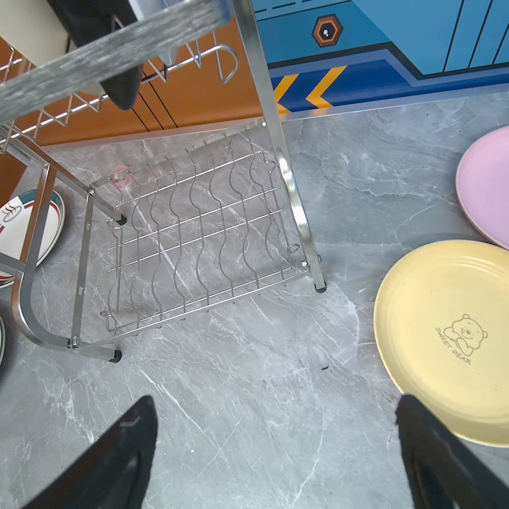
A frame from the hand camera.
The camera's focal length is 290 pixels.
Input: Approach-axis distance from fingertips to the pale yellow plate at [482, 343], please. In cm, please. Number only.
Output: 17.4
Input: what sideways move puts the gripper in line with the pale yellow plate at [482, 343]? In cm, please. Number only. Count right as positive.
Output: 23.2
